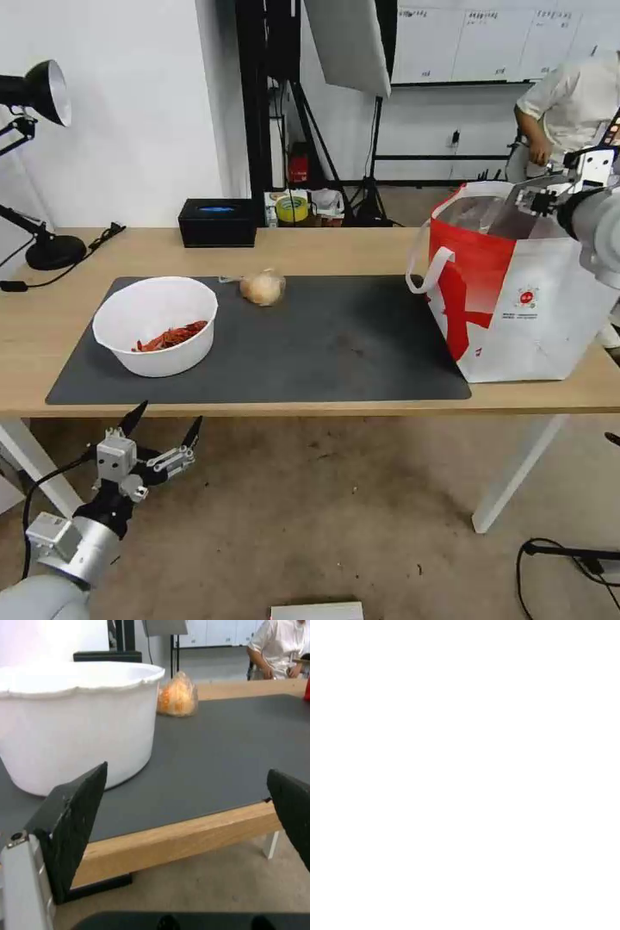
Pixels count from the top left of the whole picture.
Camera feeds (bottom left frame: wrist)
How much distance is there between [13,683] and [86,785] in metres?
0.277

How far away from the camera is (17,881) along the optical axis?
6.4 centimetres

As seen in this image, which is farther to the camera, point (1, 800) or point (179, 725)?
point (179, 725)

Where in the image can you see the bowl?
[62,719]

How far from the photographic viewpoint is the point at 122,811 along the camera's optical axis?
21.9 cm

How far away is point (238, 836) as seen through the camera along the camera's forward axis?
8.26 inches

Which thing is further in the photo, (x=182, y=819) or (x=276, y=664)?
(x=276, y=664)

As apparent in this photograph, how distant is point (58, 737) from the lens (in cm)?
19.9

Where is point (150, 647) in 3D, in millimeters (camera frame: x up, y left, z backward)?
(1288, 57, -2828)

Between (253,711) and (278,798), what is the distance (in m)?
0.427

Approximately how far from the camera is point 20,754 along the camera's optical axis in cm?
21.3

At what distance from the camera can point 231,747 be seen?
328 mm

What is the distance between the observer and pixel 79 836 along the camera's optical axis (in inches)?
3.81

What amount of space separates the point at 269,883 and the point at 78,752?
1181 mm

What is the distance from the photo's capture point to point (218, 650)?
3.046 metres

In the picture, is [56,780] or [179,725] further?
[179,725]

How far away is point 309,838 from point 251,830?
0.131 meters

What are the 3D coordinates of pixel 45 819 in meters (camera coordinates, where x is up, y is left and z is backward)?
(-0.013, 0.042, -0.083)
